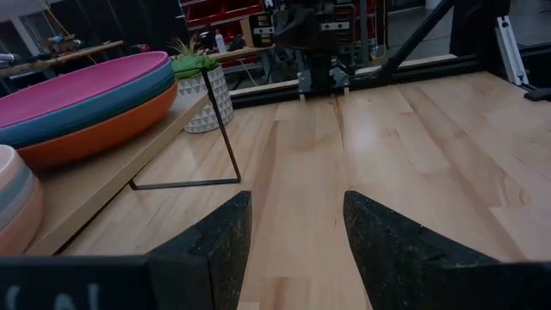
* **the orange plate at (x=89, y=141) from gripper fingertips (inches):** 7
